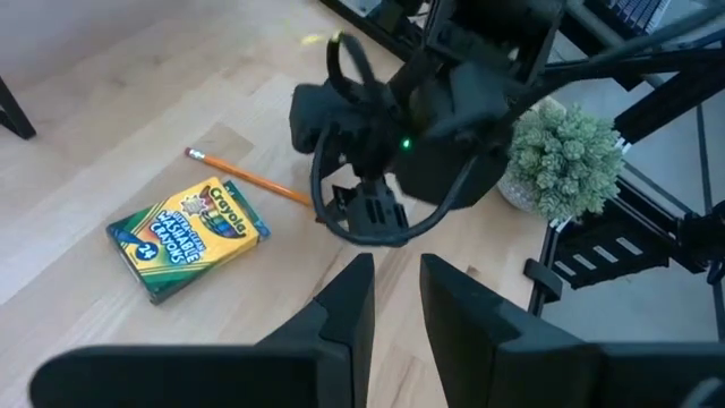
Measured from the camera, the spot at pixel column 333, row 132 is 26.6 cm away.
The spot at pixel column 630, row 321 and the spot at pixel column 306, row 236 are 180.5 cm apart.
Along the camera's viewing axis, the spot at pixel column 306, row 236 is 37.9 cm out.
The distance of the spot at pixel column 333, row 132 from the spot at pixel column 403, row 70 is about 6.7 cm.
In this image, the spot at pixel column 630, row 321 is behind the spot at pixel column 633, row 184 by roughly 98.8 cm.
